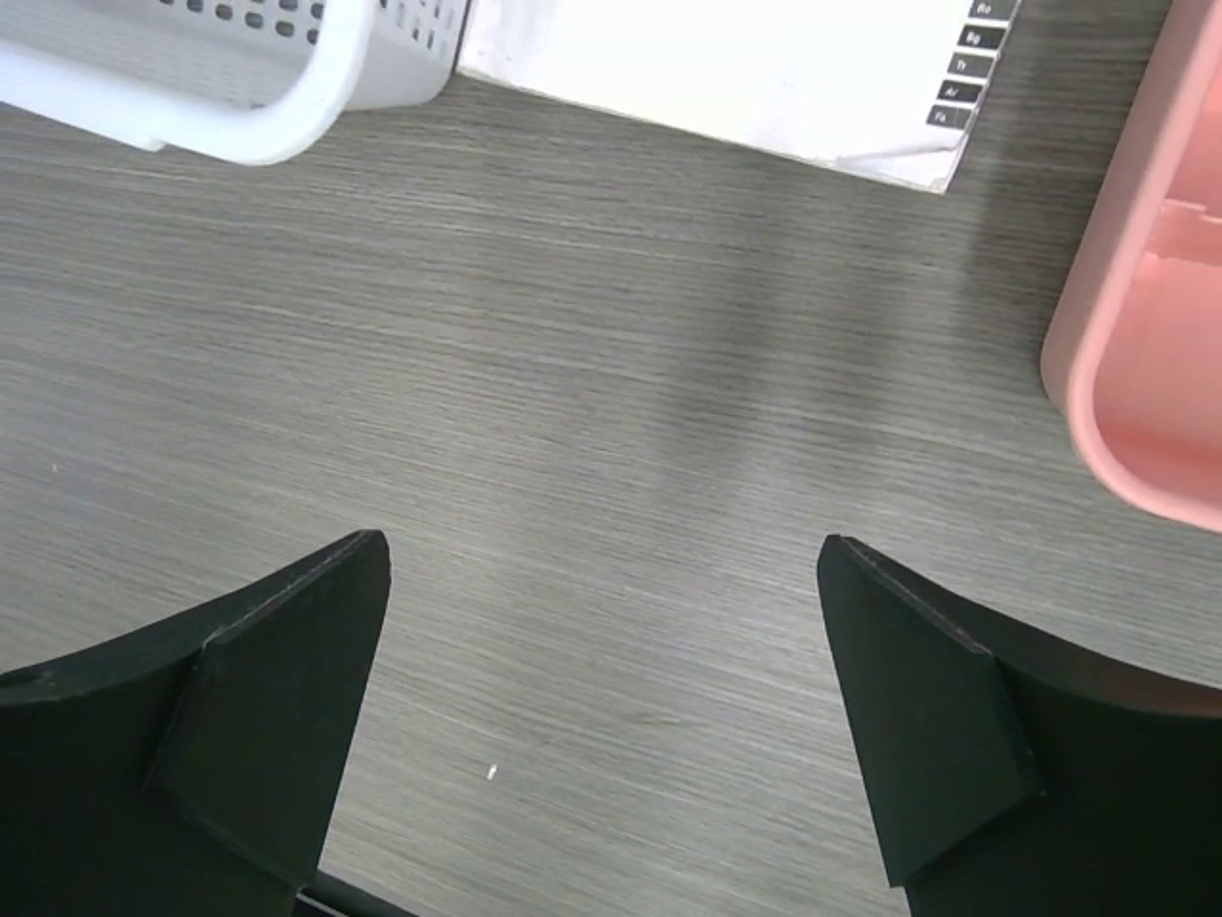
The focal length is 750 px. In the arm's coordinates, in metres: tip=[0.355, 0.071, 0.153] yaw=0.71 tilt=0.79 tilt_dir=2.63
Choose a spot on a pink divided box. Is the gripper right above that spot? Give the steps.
Pink divided box: at (1135, 335)
Where the gripper would land: (726, 457)
Gap right in the image ≈ 0.126 m
Gap up in the image ≈ 0.046 m
Image right, in the arm's axes = (cos(yaw), sin(yaw)) = (cos(0.71), sin(0.71)) = (0.758, 0.652)
Image up, in the arm's axes = (-sin(yaw), cos(yaw)) = (-0.652, 0.758)
Move = gap right * image right + gap up * image up = 0.126 * (0.758, 0.652) + 0.046 * (-0.652, 0.758) = (0.066, 0.117) m
Target = tip + move = (0.355, 0.071) + (0.066, 0.117) = (0.421, 0.188) m
Length of the move = sqrt(0.066^2 + 0.117^2) = 0.134 m
Lined up (within 0.02 m)? 0.134 >= 0.02, so no
